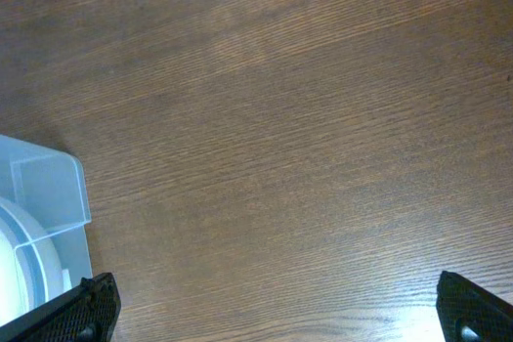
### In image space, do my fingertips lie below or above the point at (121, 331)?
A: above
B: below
A

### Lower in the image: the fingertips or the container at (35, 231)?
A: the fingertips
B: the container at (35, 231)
A

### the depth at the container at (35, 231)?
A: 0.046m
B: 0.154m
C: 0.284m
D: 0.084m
C

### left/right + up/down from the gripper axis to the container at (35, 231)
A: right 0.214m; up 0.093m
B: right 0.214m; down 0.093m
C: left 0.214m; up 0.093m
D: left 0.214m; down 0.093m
D

